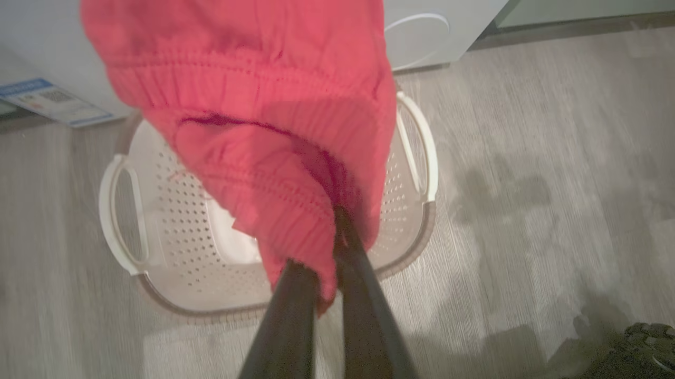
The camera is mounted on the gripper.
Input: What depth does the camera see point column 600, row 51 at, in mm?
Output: 528 mm, roughly.
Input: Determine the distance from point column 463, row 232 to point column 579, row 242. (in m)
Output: I'd say 0.236 m.
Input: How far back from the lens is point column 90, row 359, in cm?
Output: It's about 35.7 cm away.
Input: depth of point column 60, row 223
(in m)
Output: It's roughly 0.371 m from the lens.
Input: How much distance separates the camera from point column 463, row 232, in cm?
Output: 44.0 cm, roughly.
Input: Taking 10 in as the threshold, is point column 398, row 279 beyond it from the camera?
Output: yep
